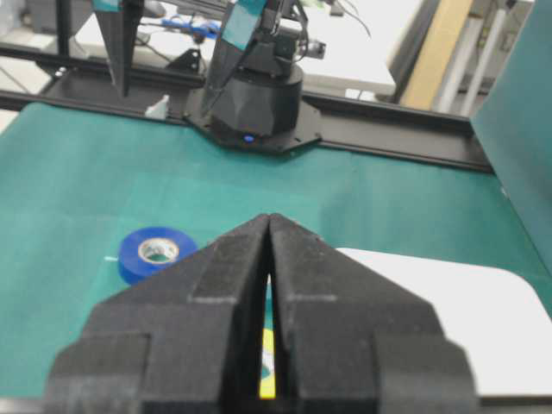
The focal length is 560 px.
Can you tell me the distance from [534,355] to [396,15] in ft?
5.39

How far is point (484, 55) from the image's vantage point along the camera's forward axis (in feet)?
6.76

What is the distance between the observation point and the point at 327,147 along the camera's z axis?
0.82 metres

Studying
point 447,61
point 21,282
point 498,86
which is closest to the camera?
point 21,282

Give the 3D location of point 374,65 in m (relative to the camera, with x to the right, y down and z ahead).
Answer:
(0.215, -0.312, 1.180)

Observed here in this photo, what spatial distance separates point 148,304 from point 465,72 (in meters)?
2.42

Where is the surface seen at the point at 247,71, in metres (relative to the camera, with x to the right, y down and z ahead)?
(-0.033, -0.190, 0.744)

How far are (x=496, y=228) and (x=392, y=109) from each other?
11.88 inches

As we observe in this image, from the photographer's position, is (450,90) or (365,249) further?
(450,90)

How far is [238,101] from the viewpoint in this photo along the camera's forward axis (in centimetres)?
74.3

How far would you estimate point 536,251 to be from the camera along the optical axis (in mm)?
697

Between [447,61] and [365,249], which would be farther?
[447,61]

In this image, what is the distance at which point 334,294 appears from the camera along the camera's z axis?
88 mm

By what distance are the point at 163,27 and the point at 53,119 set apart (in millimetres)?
433

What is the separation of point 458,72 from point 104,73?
163.9 cm

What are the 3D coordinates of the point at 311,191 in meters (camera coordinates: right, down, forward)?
(0.050, -0.029, 0.716)

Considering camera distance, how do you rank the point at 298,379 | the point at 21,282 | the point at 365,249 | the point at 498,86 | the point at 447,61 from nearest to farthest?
the point at 298,379 → the point at 21,282 → the point at 365,249 → the point at 498,86 → the point at 447,61

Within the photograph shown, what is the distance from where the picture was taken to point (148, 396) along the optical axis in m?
0.08

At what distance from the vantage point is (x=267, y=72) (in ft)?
2.42

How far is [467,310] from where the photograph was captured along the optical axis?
1.837 ft

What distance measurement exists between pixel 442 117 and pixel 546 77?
239 millimetres

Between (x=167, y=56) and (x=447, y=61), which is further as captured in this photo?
(x=447, y=61)

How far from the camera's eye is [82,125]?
745mm
